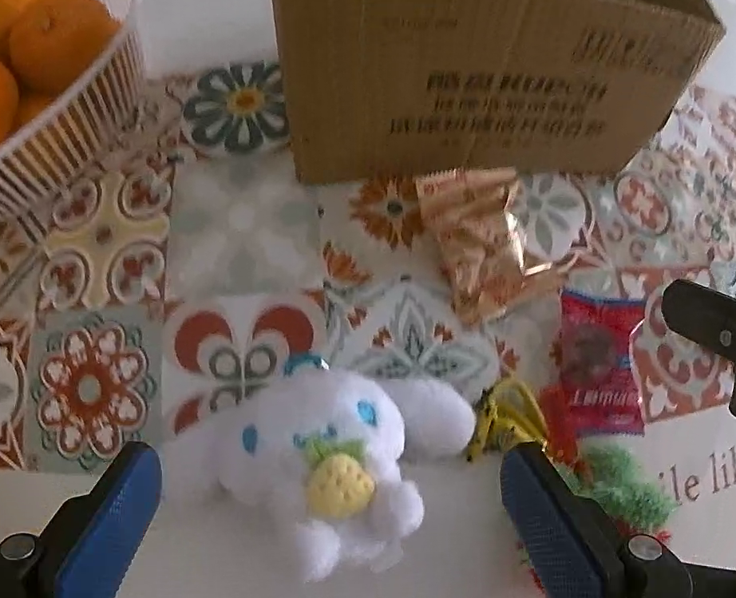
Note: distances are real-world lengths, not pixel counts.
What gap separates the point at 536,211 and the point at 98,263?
278 mm

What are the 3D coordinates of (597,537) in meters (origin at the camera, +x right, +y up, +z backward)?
(0.044, -0.044, -0.076)

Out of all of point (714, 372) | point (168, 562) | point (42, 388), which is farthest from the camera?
point (714, 372)

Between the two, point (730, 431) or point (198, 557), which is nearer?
point (198, 557)

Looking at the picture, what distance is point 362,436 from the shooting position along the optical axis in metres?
0.193

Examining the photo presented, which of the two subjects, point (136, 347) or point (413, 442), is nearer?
point (413, 442)

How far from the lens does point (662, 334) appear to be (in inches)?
10.80

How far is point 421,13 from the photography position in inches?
6.97

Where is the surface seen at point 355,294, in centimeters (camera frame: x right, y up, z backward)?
(-0.7, 0.3, -27.1)

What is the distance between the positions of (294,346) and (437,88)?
0.498 feet

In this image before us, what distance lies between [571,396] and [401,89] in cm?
17.8

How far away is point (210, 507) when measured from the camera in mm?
225

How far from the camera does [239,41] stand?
347 mm

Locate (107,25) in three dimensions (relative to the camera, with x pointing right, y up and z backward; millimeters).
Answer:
(-156, 171, -237)

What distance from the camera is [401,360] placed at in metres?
0.260

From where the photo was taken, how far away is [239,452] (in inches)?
7.54

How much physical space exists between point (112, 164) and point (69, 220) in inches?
1.96

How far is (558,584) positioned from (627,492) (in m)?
0.134

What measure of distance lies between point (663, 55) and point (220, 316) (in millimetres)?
280

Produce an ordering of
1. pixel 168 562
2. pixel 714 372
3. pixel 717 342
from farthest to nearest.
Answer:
pixel 714 372
pixel 168 562
pixel 717 342

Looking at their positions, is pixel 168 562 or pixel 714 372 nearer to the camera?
pixel 168 562

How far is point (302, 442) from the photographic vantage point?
0.185 m

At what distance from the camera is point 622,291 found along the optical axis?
0.283 meters
